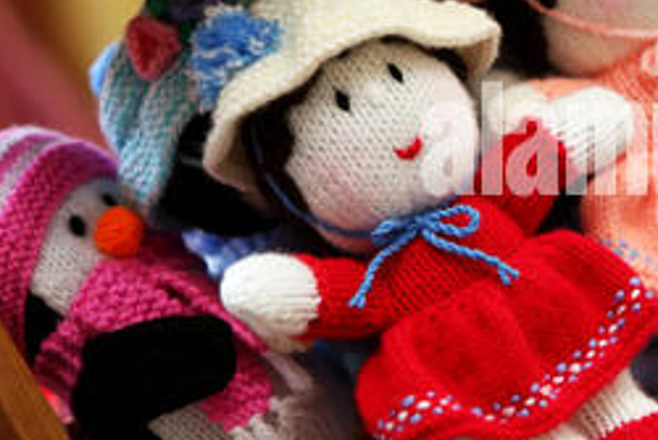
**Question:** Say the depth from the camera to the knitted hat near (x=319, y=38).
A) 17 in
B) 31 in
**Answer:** B

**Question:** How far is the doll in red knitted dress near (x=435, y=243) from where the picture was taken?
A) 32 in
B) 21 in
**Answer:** A

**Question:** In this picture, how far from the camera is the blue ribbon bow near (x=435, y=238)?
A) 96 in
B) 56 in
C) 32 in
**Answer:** C

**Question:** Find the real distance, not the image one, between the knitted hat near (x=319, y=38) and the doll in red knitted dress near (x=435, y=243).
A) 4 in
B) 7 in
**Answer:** A

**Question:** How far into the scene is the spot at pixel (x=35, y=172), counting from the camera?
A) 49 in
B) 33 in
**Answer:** B

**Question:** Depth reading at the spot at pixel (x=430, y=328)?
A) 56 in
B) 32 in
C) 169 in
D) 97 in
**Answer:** B

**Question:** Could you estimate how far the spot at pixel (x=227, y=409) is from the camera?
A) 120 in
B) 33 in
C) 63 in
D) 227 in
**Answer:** B

